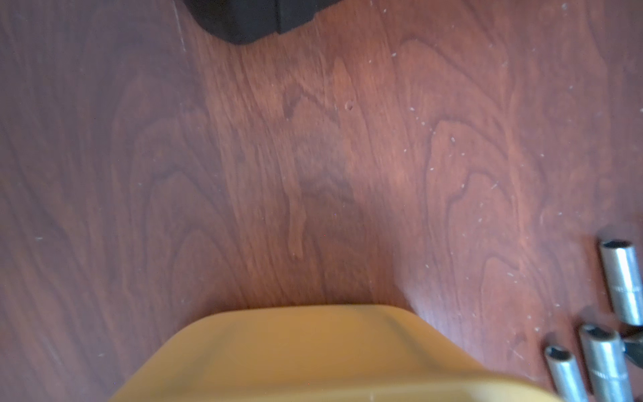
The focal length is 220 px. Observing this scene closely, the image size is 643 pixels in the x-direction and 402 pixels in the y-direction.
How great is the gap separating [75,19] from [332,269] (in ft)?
0.51

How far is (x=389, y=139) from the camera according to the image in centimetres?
11.5

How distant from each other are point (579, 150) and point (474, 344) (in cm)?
11.9

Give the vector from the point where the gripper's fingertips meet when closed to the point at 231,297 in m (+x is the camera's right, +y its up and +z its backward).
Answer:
(-0.043, 0.007, -0.016)

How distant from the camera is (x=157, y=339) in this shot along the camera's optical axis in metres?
0.11

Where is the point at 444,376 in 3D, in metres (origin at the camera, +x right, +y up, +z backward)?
(0.035, -0.044, -0.061)

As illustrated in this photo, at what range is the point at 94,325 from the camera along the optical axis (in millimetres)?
105

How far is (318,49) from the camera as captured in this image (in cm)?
10.8

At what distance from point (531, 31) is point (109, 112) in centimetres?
21.2

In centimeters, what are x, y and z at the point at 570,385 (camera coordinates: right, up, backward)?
(14.8, -9.9, -13.1)

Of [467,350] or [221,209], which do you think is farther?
[467,350]

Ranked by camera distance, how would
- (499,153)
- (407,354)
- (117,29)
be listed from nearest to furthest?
(407,354) → (117,29) → (499,153)

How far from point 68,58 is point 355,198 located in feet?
0.46

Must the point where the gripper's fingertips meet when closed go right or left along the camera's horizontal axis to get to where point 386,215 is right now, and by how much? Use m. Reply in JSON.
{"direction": "right", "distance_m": 0.036}

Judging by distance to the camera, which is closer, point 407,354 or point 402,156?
point 407,354

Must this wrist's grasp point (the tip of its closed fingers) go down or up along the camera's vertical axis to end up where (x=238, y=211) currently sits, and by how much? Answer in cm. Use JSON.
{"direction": "up", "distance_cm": 4.7}

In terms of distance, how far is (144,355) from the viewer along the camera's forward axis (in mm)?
109

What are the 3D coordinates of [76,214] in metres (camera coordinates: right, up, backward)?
(-0.109, -0.004, -0.101)

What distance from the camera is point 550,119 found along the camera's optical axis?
12.4 centimetres

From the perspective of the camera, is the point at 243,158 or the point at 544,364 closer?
the point at 243,158

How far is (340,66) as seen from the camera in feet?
0.36

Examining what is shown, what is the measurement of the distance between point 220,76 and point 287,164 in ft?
0.16

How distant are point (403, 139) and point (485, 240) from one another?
0.07m

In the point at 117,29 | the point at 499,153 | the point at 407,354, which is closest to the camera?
the point at 407,354

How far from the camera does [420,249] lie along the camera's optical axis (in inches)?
4.78

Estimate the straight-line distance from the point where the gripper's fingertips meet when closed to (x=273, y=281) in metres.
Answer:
0.03

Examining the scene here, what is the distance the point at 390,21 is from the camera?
11.1cm
